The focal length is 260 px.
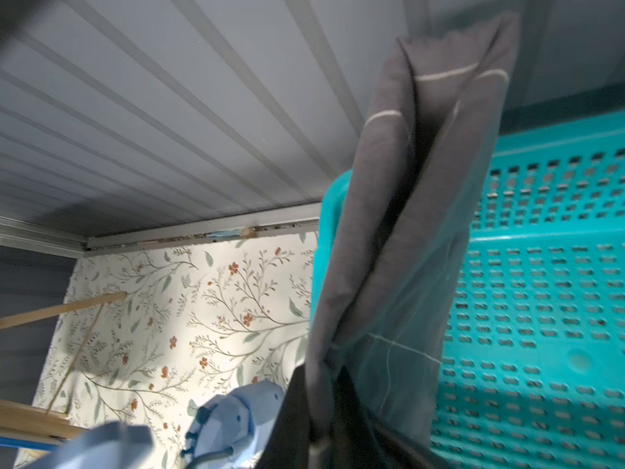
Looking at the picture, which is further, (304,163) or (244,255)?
(244,255)

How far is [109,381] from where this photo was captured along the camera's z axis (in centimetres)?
47.5

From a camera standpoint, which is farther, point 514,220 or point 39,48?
point 514,220

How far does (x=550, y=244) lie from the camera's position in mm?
215

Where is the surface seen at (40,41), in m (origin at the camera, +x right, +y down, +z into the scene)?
(-0.168, -0.112, 0.172)

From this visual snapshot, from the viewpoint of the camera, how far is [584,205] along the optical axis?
0.609ft

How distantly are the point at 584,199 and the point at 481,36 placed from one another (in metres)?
0.162

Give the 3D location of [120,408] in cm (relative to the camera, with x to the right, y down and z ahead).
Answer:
(-30.5, 25.9, 44.1)

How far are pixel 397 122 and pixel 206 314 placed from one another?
0.390 m

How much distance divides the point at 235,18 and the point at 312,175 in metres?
0.154

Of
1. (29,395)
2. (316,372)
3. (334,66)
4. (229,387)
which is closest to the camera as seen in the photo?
(316,372)

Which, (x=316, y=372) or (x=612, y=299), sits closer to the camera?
(x=316, y=372)

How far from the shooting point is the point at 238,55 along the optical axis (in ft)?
0.533

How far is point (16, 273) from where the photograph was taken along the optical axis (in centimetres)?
59.3

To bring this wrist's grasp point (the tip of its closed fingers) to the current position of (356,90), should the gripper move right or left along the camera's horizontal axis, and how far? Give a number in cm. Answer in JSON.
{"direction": "right", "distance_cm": 2.4}

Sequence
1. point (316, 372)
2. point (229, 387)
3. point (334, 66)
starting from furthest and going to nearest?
point (229, 387) > point (334, 66) > point (316, 372)

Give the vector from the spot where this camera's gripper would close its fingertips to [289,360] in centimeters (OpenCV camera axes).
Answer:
(-3.3, 9.0, 22.0)

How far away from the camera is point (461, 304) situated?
0.239 meters

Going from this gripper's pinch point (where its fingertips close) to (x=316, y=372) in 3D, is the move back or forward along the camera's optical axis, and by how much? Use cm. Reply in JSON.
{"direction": "back", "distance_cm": 2.0}

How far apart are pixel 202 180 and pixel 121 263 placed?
0.363 meters

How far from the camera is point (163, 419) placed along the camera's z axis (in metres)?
0.390

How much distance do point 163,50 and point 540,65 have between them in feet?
0.726

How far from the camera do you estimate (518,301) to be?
0.711 ft

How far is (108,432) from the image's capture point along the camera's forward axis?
101 millimetres

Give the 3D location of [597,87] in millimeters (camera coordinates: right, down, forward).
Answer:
(170, -82, 145)

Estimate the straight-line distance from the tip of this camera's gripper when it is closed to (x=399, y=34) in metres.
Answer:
0.159

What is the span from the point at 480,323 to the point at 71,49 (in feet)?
1.174
